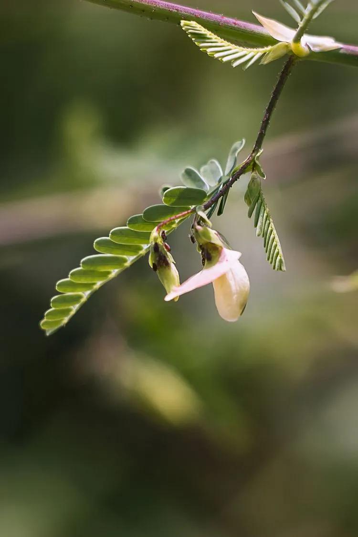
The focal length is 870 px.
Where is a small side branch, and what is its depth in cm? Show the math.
Position in the image: (255, 148)
Endpoints: (158, 230), (295, 56)
Size in pixels = sqrt((295 - 158)^2 + (230 - 56)^2) = 221 px
True size: about 4.7 cm
Distance from the camera = focal length * true size / size in pixels = 870 * 4.7 / 221 = 18.5 cm
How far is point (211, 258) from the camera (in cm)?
18.6
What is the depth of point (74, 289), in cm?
19.9
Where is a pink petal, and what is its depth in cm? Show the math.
Position in the image: (206, 274)
Endpoints: (166, 300), (240, 252)
Size in pixels = sqrt((240 - 166)^2 + (300 - 252)^2) = 88 px
True size: about 1.8 cm
Distance from the camera = focal length * true size / size in pixels = 870 * 1.8 / 88 = 17.8 cm
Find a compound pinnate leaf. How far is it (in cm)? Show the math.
Position in the image: (264, 224)
Endpoints: (251, 177), (280, 270)
Size in pixels = sqrt((280 - 251)^2 + (270 - 177)^2) = 97 px
True size: about 2.1 cm
Distance from the camera = focal length * true size / size in pixels = 870 * 2.1 / 97 = 18.8 cm
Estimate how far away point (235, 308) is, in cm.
18.2
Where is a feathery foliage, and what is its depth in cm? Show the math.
Position in the image: (134, 239)
Endpoints: (39, 323), (244, 142)
Size in pixels = sqrt((244 - 39)^2 + (323 - 142)^2) = 273 px
True size: about 6.2 cm
Distance from the camera = focal length * true size / size in pixels = 870 * 6.2 / 273 = 19.8 cm
